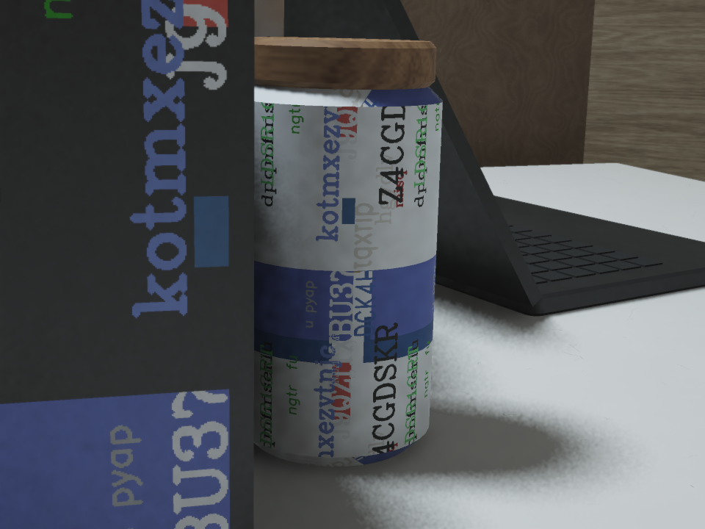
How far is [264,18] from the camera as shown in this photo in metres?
0.389

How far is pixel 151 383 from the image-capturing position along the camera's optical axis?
23.4 cm

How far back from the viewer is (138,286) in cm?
22.9

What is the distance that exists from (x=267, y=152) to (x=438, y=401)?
0.465ft

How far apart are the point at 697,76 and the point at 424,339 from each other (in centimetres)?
294.4

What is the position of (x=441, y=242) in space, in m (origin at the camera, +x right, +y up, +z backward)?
(0.049, 0.012, -0.578)

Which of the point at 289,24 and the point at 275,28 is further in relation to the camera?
the point at 289,24

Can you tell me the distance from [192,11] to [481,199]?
31.0 centimetres

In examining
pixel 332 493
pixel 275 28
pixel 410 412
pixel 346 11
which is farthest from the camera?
pixel 346 11

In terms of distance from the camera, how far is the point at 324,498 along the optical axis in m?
0.336

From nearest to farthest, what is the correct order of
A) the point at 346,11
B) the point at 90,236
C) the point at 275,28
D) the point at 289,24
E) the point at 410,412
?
the point at 90,236, the point at 410,412, the point at 275,28, the point at 346,11, the point at 289,24

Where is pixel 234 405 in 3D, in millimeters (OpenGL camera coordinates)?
(-27, -33, -240)

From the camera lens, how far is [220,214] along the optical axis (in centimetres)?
23.0

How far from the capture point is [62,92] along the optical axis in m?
0.215

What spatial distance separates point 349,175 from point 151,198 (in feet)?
0.380

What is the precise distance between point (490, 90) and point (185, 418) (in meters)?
1.022

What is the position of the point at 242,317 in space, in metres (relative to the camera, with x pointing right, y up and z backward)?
(-0.025, -0.012, -0.236)

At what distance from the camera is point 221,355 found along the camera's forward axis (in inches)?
9.32

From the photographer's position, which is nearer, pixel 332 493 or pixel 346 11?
pixel 332 493

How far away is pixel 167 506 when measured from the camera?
242 millimetres

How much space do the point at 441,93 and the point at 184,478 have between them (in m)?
0.288

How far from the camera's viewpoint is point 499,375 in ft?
1.504
